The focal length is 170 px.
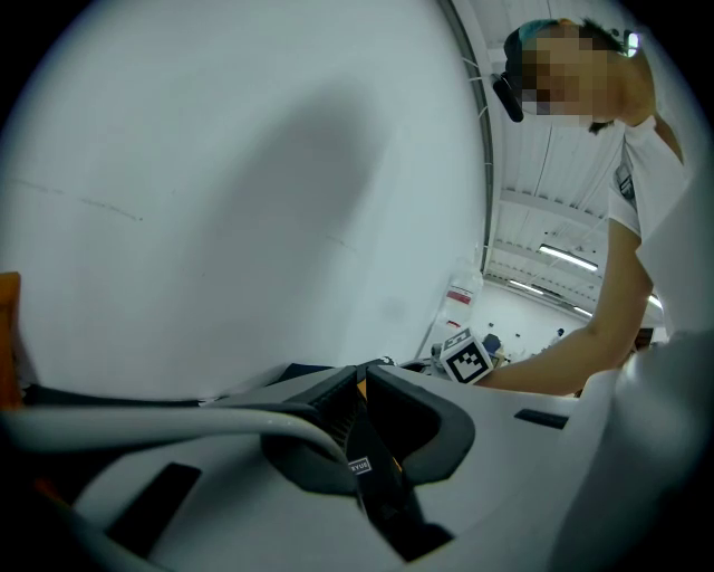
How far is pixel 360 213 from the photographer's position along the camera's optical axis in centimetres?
38.7

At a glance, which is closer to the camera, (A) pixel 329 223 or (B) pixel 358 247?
(A) pixel 329 223

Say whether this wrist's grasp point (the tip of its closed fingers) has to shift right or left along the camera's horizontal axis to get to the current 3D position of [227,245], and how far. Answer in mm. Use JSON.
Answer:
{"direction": "left", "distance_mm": 203}

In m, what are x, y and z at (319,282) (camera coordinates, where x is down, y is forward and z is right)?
(-0.007, 0.366, -0.085)

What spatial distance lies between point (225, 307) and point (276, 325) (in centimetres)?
10.7

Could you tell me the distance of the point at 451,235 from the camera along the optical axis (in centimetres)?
99.1

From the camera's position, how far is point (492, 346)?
2943 millimetres

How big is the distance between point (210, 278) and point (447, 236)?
1.11 m

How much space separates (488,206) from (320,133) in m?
3.00

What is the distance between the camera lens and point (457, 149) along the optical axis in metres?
0.72

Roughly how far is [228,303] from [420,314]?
95.3 centimetres

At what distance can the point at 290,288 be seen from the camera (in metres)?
0.32

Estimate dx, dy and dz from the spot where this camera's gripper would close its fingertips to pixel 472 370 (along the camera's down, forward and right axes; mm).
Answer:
(76, 101, 165)

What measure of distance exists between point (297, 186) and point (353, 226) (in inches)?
6.27

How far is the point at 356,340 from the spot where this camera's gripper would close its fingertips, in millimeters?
461

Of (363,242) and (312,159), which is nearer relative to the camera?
(312,159)

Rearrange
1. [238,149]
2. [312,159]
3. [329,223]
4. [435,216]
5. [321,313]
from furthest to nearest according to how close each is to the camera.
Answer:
[435,216] > [321,313] > [329,223] > [312,159] > [238,149]

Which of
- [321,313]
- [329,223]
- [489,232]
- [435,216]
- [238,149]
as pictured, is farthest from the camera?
[489,232]

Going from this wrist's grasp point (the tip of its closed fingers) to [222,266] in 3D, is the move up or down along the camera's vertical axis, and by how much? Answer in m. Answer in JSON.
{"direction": "up", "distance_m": 0.082}

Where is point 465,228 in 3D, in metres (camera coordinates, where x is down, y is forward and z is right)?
(-0.496, 1.278, 0.934)

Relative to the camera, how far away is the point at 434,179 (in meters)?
0.61

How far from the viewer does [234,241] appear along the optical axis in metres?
0.22

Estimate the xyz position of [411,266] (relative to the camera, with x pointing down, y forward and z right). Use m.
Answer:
(-0.079, 0.678, 0.219)

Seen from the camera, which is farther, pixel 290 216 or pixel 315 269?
pixel 315 269

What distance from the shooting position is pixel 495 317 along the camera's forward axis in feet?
15.63

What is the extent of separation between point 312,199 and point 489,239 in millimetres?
3919

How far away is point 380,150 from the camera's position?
35.9 cm
